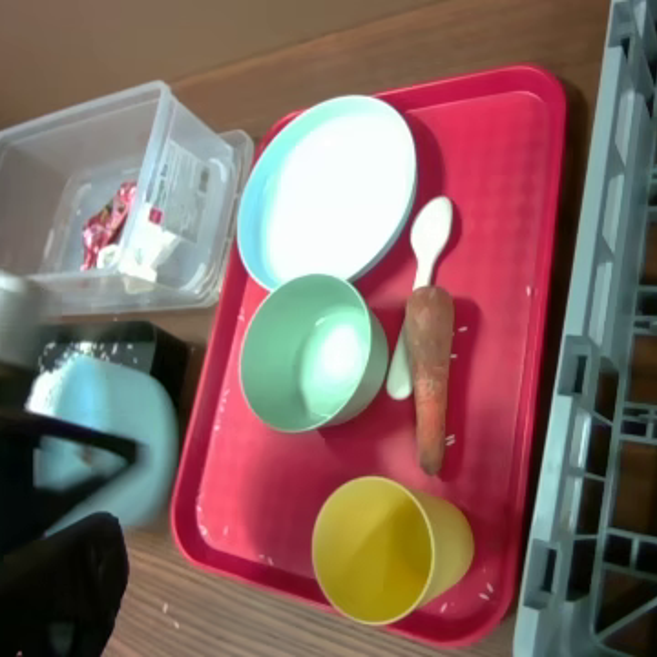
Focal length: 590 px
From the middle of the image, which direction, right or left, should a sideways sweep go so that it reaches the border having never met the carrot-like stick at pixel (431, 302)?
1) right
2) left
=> 2
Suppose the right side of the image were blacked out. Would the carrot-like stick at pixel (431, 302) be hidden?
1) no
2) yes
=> 2
